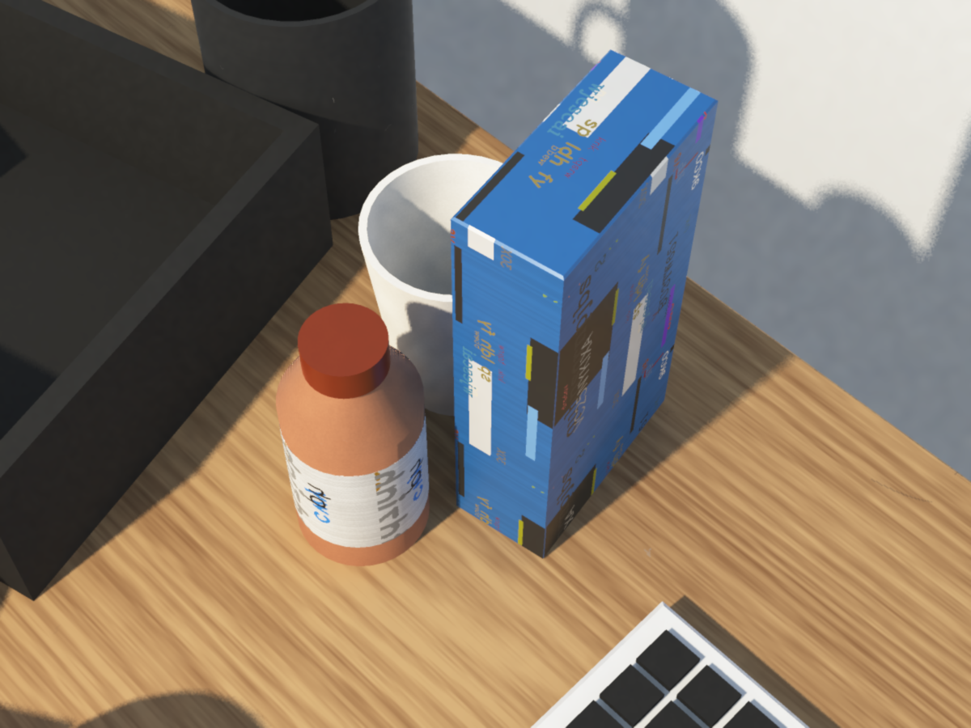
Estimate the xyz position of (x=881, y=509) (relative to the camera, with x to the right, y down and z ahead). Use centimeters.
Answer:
(15.4, 5.6, 59.4)

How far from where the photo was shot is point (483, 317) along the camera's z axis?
0.482 m

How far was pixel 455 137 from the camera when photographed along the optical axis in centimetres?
70.7

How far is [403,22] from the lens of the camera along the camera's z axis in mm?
621

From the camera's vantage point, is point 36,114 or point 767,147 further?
point 767,147

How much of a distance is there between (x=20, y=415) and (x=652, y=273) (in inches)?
10.50

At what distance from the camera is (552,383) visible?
48.5 centimetres

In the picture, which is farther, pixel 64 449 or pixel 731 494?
pixel 731 494

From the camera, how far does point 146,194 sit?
68.2 cm

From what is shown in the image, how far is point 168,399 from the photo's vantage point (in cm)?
59.6

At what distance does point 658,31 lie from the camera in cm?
97.0

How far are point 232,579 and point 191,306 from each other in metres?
0.104

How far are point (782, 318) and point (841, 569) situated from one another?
0.497m

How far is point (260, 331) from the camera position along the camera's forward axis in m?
0.641

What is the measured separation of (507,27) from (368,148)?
467mm

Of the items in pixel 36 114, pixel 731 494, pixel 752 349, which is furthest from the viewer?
pixel 36 114

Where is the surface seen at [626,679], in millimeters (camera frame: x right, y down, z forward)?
(49, 110, 534)
